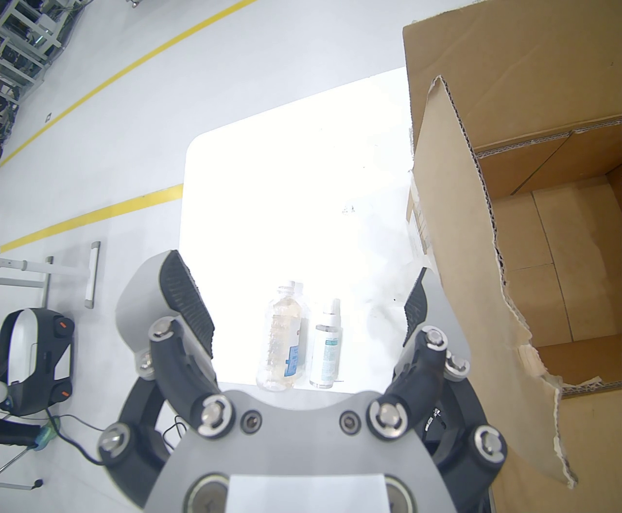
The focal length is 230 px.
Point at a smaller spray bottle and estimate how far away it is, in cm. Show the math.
Position in the image: (328, 350)
Edge pixels: (321, 388), (331, 299)
Apparent size = sqrt((331 - 321)^2 + (388 - 299)^2) = 90 px
True size: about 13.9 cm
Distance = focal length * true size / apparent size = 230 * 13.9 / 90 = 35.5 cm
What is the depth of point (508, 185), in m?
0.300
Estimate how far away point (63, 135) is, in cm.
202.2
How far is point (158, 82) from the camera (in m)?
1.601
